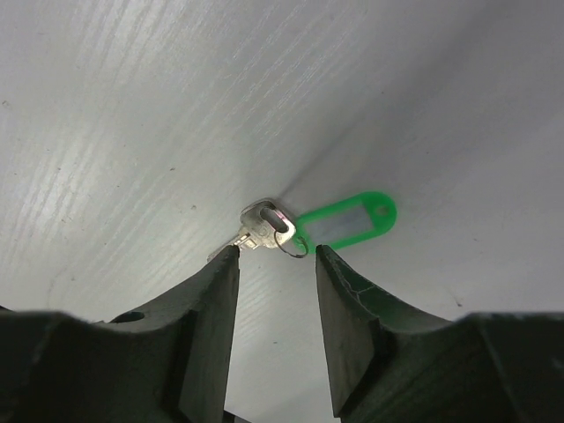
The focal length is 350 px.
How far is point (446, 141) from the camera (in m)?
0.130
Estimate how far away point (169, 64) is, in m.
0.124
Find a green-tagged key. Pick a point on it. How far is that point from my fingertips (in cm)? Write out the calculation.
Where the fingertips would meet: pixel (277, 251), depth ≈ 14.9 cm
Green-tagged key: pixel (361, 218), depth ≈ 15.4 cm
Ahead = object depth - fingertip depth = 15.4 - 14.9 = 0.5 cm
Right of the fingertips ≈ 3.7 cm
Down from the fingertips ≈ -1.4 cm
Distance = √(ahead² + right² + down²) = √(0.5² + 3.7² + (-1.4)²) = 4.0 cm
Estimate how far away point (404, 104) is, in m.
0.123
